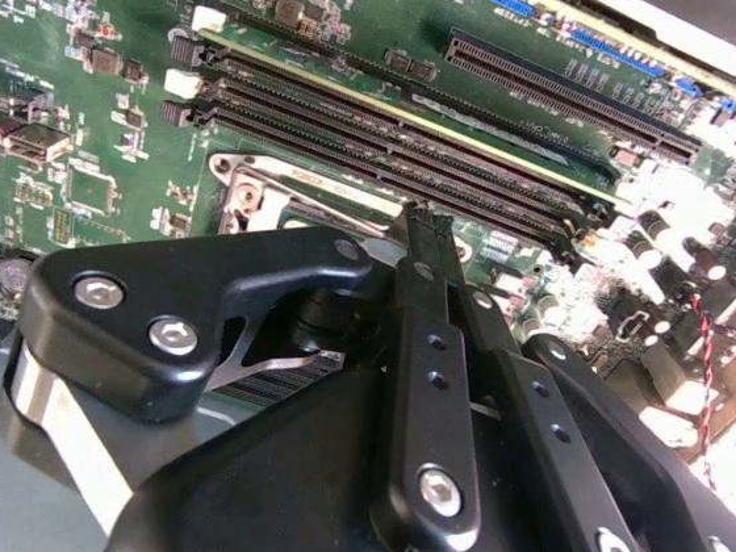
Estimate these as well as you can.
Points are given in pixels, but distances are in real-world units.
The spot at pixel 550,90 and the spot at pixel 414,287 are 8.9cm apart.
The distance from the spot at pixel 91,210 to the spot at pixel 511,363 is 17.6cm.
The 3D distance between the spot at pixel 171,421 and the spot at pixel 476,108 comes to 14.1cm.
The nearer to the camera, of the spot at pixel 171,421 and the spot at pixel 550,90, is the spot at pixel 171,421.
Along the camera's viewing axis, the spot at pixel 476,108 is 17.2cm out.
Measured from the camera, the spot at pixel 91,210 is 20.3cm away.
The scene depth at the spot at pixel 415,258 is 12.8cm.
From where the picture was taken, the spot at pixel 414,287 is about 11.3cm away.
